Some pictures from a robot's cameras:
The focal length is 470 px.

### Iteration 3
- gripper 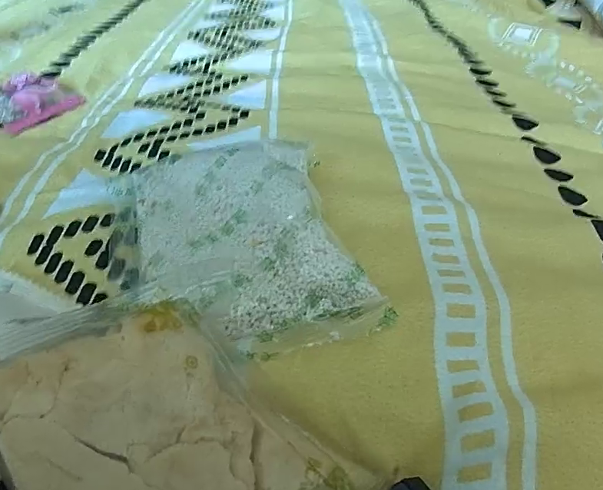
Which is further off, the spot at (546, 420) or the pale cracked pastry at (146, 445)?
The spot at (546, 420).
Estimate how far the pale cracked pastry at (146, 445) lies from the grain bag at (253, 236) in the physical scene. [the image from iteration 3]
7.4 centimeters.
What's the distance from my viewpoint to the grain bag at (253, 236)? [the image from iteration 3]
14.5 centimeters.

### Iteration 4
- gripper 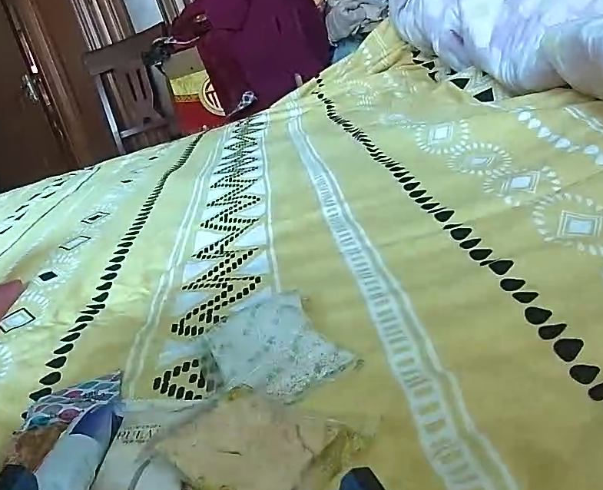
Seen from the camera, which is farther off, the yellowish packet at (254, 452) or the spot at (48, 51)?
The spot at (48, 51).
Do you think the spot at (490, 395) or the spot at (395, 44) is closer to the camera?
The spot at (490, 395).
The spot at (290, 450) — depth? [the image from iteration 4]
19.1 centimeters.
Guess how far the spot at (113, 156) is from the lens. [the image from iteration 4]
210.6 centimeters.
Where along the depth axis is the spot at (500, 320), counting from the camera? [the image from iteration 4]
26.0 centimeters.
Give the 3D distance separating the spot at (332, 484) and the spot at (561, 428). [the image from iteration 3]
7.1 centimeters.
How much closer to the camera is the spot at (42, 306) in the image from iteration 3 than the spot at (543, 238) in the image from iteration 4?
20.4 centimeters.
